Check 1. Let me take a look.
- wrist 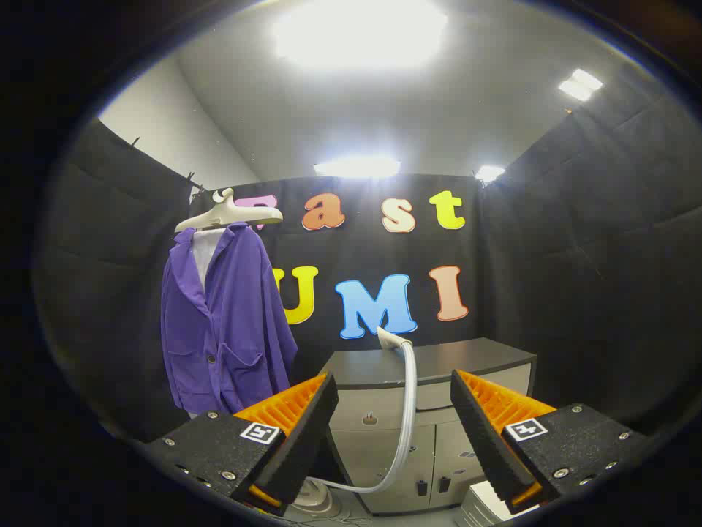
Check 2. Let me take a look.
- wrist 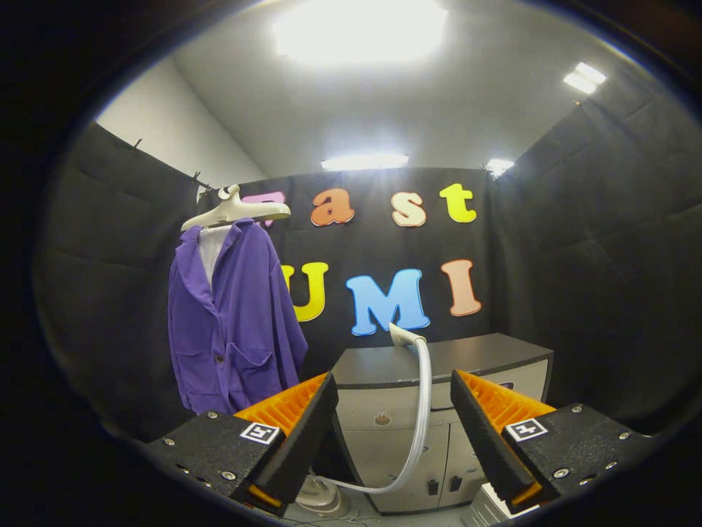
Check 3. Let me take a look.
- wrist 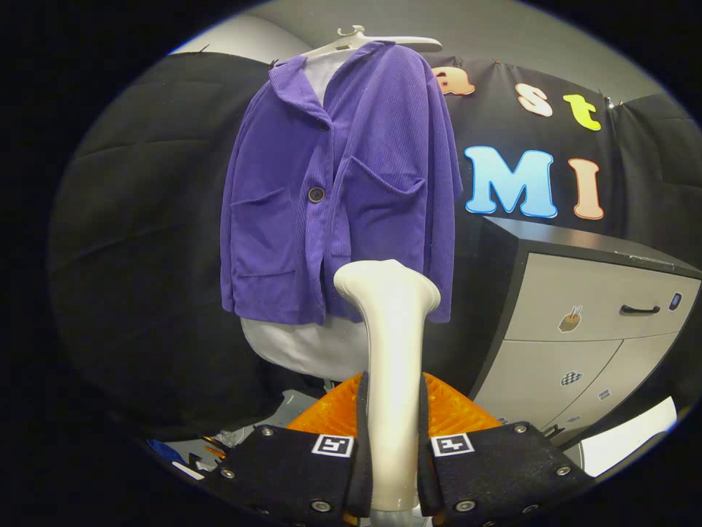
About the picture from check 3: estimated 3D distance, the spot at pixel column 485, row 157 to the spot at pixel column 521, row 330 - 754 mm
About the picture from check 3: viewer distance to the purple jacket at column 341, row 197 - 289 mm
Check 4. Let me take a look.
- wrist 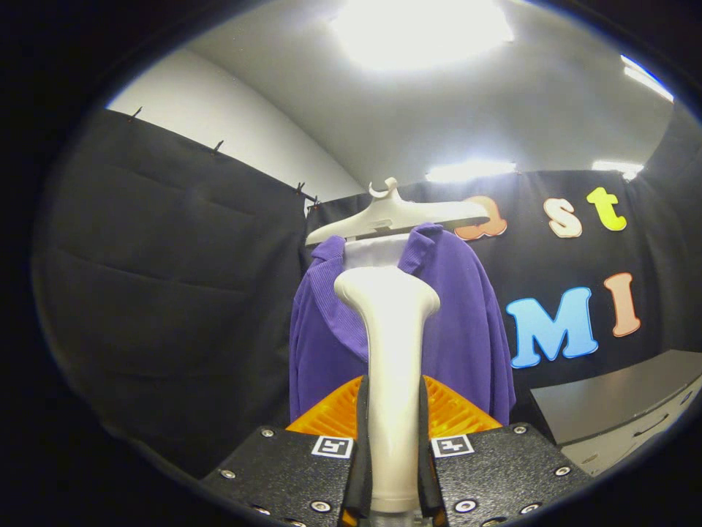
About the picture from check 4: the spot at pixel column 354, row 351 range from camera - 310 mm
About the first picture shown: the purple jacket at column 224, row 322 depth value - 498 mm
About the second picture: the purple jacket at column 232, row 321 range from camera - 493 mm
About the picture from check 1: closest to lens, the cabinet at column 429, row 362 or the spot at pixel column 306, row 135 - the cabinet at column 429, row 362
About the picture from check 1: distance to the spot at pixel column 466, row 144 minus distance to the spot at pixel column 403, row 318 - 1347 mm
